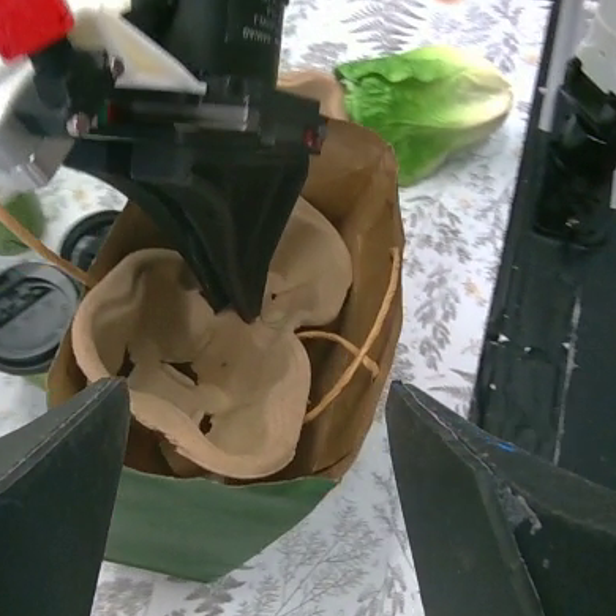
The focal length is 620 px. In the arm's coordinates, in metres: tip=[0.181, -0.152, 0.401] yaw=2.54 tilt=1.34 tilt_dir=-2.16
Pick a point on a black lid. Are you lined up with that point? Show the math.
Black lid: at (24, 308)
Where the gripper would land if lowered straight down: (272, 483)
Gap right in the image: about -0.190 m
Gap up in the image: about 0.162 m
Image right, in the arm's axes = (cos(yaw), sin(yaw)) = (cos(2.54), sin(2.54)) = (-0.824, 0.566)
Image up, in the arm's axes = (-sin(yaw), cos(yaw)) = (-0.566, -0.824)
Move = gap right * image right + gap up * image up = -0.190 * (-0.824, 0.566) + 0.162 * (-0.566, -0.824) = (0.065, -0.241) m
Goal = tip + move = (0.181, -0.152) + (0.065, -0.241) = (0.246, -0.393) m
Distance to move = sqrt(0.065^2 + (-0.241)^2) = 0.250 m
Lined up (within 0.02 m)? 0.250 >= 0.02, so no
